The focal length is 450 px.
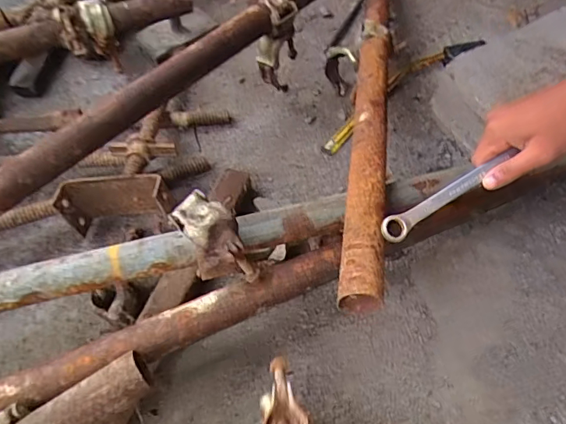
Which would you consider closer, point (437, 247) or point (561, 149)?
point (561, 149)

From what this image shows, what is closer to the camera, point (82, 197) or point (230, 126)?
point (82, 197)

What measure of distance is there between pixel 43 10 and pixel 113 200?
0.350 metres

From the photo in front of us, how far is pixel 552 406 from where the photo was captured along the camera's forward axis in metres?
0.573

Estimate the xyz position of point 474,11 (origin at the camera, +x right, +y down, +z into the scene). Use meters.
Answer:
(0.437, -0.457, 0.987)

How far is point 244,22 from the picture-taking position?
2.245 feet

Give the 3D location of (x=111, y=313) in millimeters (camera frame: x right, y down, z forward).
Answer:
(-228, 134, 616)

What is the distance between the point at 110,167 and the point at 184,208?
0.337 m

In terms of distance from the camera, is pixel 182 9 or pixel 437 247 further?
pixel 182 9

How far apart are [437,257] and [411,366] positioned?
16.9 cm

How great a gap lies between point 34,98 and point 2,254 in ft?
1.067

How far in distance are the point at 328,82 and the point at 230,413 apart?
2.032 feet

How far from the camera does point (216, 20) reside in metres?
0.946

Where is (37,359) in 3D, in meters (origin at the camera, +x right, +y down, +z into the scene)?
(-0.340, 0.204, 0.648)

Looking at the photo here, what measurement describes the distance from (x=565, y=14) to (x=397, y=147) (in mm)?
374

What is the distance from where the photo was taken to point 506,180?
0.440 m

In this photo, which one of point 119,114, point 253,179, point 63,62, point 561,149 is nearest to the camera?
point 561,149

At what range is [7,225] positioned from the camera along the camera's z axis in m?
0.686

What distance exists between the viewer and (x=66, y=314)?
0.671 metres

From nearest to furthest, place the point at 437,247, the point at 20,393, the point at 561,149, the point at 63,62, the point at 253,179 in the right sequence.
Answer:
the point at 561,149
the point at 20,393
the point at 437,247
the point at 253,179
the point at 63,62

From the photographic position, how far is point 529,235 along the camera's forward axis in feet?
2.273

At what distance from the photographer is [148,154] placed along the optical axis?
73.3 centimetres

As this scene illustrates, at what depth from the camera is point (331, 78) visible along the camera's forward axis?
2.836 ft
